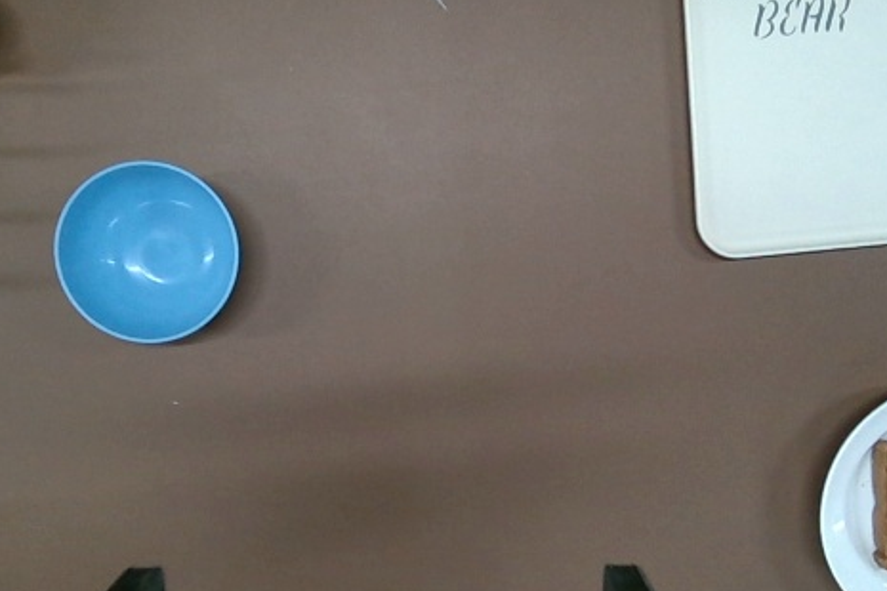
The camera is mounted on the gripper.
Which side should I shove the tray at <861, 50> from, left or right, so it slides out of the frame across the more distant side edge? Right.
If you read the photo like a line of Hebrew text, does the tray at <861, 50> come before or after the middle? Before.
